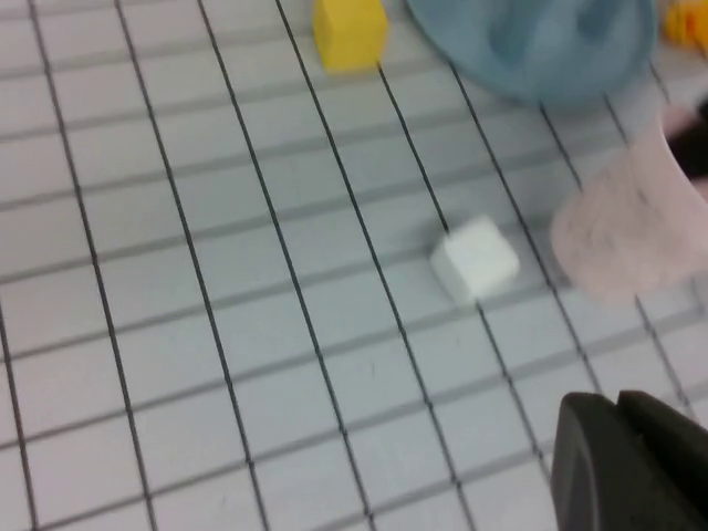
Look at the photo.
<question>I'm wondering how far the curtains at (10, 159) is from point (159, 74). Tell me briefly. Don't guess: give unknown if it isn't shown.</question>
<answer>unknown</answer>
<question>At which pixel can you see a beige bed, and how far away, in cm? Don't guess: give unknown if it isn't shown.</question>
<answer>unknown</answer>
<question>At which pixel can you see the cup, and how far away, in cm? Don't guess: give unknown if it isn't shown.</question>
<answer>(631, 232), 35.4 centimeters</answer>
